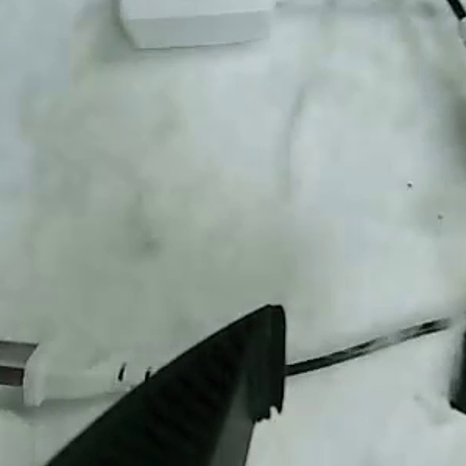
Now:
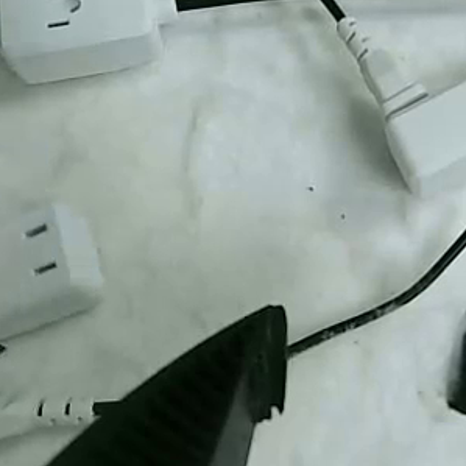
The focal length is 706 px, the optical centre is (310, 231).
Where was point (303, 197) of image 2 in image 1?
[400, 192]
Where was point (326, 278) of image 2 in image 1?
[416, 276]
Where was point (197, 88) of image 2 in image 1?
[304, 70]
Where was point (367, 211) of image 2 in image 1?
[464, 214]
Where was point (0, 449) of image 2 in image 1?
[79, 404]
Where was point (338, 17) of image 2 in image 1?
[460, 16]
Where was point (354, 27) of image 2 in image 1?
out of view
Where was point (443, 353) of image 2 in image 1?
out of view
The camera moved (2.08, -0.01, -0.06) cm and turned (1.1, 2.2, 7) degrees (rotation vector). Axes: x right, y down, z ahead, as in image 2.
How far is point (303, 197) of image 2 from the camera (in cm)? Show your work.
Match in image 1: (400, 192)
Lens distortion: small
With the camera's turn undone = (400, 192) rotated by (-1.1, -2.2, -7) degrees = (368, 197)
Parallax in x = 368 - 303 = 65 px
Pixels from centre = 368 - 310 = 58 px
Depth = (focal length * move right - pixels from centre * move ahead) / parallax = (706 * 2.08 - 58 * (-0.06)) / 65 = (1468.48 - (-3.48)) / 65 = 1471.96 / 65 = 22.6 cm
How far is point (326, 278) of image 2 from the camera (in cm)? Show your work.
Match in image 1: (416, 276)
Lens distortion: small
With the camera's turn undone = (416, 276) rotated by (-1.1, -2.2, -7) degrees = (394, 278)
Parallax in x = 394 - 326 = 68 px
Pixels from centre = 394 - 310 = 84 px
Depth = (focal length * move right - pixels from centre * move ahead) / parallax = (706 * 2.08 - 84 * (-0.06)) / 68 = (1468.48 - (-5.04)) / 68 = 1473.52 / 68 = 21.7 cm
